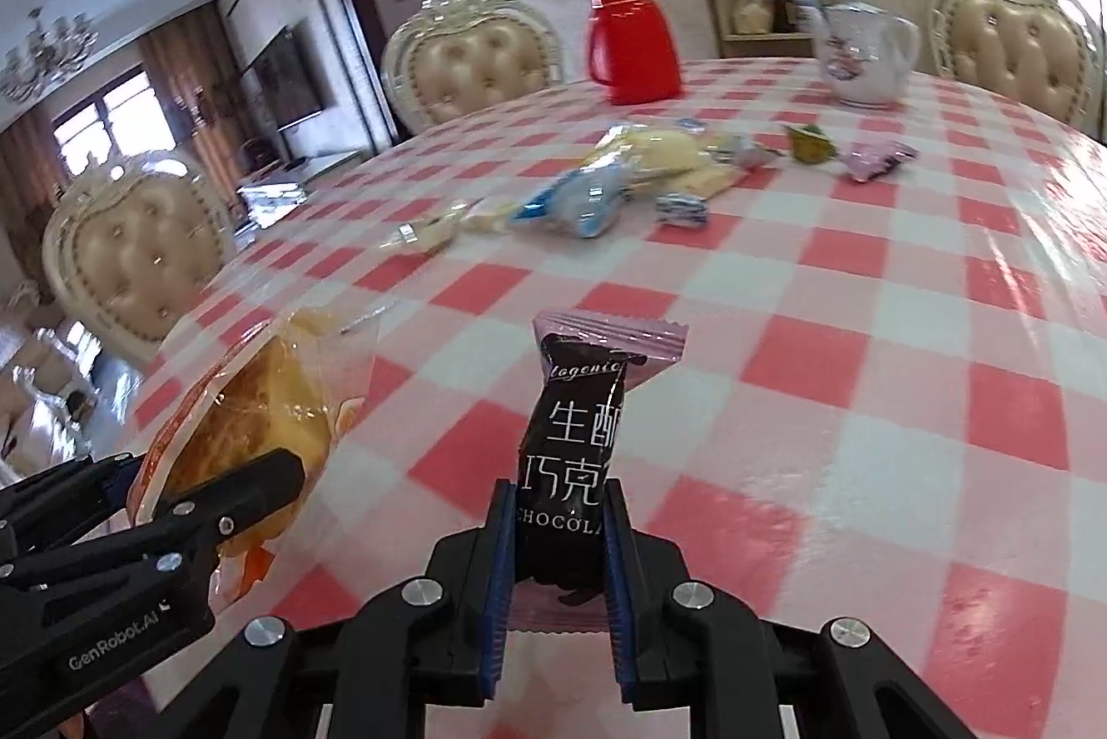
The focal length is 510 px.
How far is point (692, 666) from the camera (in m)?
0.064
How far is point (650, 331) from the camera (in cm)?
12.9
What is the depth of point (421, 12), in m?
1.210
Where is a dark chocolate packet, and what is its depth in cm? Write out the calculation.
Position in the image: (565, 449)
Opposite edges: (548, 583), (593, 344)
Span in the image = √((593 - 548)² + (583 - 344)²) = 243 px
True span ≈ 5.7 cm
Depth = focal length × true span / span in the image = 510 × 5.7 / 243 = 12.0 cm
